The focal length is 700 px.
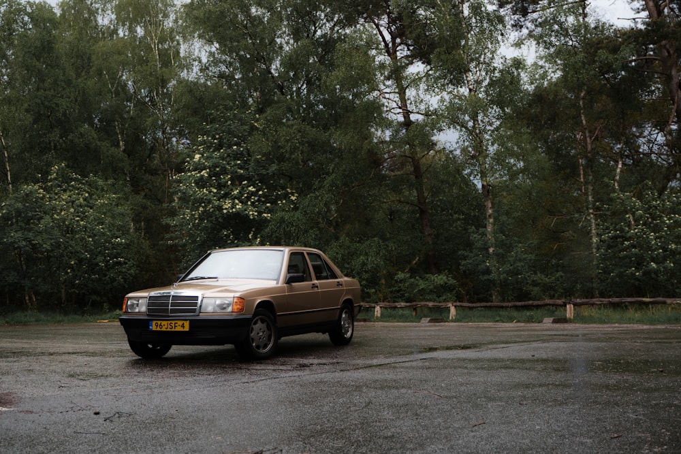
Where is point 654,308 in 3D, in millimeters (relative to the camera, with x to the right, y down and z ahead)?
(9579, 2491, 21266)

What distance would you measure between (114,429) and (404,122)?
27.4 m

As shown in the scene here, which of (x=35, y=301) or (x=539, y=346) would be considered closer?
(x=539, y=346)

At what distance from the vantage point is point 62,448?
14.7 feet

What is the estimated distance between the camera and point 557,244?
34969 mm

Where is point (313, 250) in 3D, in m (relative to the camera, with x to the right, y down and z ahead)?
(-0.47, 0.41, 12.29)

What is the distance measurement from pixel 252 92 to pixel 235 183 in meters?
5.78

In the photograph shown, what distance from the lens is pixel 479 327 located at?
61.4 feet

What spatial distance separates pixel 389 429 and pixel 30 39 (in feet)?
131

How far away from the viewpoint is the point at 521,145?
27578 millimetres

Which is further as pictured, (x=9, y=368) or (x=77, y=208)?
(x=77, y=208)

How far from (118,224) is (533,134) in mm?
21042

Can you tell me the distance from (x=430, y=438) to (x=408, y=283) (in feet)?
85.4

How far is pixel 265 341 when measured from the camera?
1001 centimetres

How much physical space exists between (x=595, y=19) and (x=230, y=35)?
696 inches

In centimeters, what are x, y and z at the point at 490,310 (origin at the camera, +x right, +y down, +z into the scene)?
(527, 294, 2448)

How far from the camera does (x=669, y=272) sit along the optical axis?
25.6 meters

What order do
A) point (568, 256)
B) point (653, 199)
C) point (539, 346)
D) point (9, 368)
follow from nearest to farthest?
point (9, 368), point (539, 346), point (653, 199), point (568, 256)

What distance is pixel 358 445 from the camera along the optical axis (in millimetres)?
4469

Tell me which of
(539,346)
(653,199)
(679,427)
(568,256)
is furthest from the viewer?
(568,256)

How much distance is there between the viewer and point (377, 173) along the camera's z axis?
32.8 m

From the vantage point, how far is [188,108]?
36438mm
